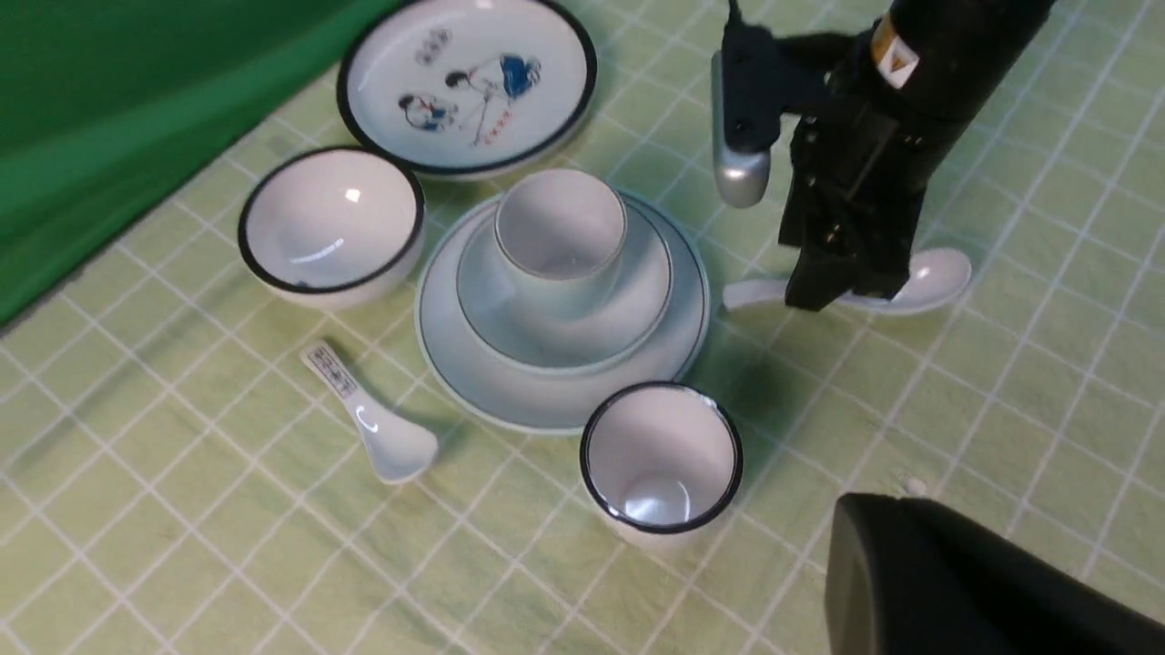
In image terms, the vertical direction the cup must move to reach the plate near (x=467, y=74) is up.
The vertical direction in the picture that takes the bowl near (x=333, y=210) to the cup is down.
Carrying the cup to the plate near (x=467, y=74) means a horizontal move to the left in the frame.
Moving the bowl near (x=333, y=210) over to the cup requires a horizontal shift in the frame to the right.
